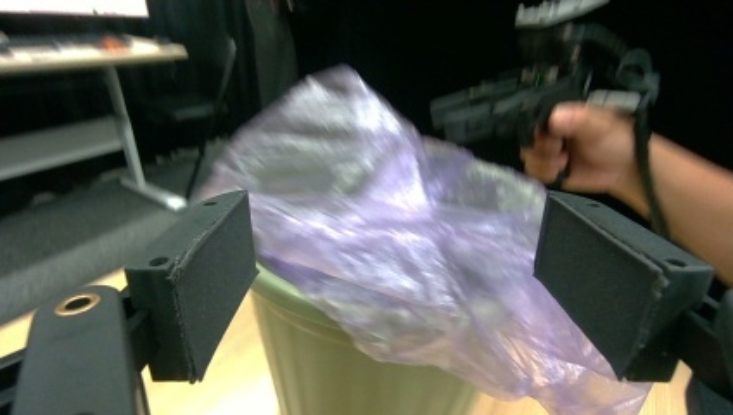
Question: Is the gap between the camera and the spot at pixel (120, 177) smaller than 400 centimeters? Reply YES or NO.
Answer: YES

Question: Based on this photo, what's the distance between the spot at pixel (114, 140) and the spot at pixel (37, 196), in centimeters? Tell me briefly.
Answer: Going straight from the spot at pixel (114, 140) to the spot at pixel (37, 196) covers 44.0 centimeters.

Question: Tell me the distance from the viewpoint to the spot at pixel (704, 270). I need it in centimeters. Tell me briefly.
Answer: The spot at pixel (704, 270) lies at roughly 6.3 centimeters from the camera.

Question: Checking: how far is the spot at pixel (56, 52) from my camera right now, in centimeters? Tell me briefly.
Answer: The spot at pixel (56, 52) lies at roughly 128.3 centimeters from the camera.

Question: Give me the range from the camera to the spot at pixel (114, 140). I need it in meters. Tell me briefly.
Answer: In this image, the depth of the spot at pixel (114, 140) is roughly 1.870 meters.

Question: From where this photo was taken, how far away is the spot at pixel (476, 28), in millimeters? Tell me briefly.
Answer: The distance between the lens and the spot at pixel (476, 28) is 1041 millimeters.

